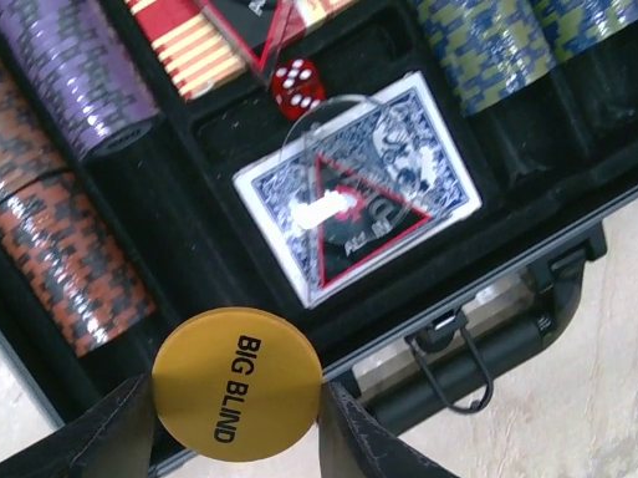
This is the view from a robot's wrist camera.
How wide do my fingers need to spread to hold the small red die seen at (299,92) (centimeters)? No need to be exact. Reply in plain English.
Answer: A gripper closing on the small red die seen at (299,92) needs an opening of about 2 cm.
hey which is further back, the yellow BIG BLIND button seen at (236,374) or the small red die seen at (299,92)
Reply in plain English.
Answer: Comparing the small red die seen at (299,92) and the yellow BIG BLIND button seen at (236,374), the more distant object is the small red die.
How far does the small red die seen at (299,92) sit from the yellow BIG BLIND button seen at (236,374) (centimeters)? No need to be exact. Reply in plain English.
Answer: Going straight from the yellow BIG BLIND button seen at (236,374) to the small red die seen at (299,92) covers 14 cm.
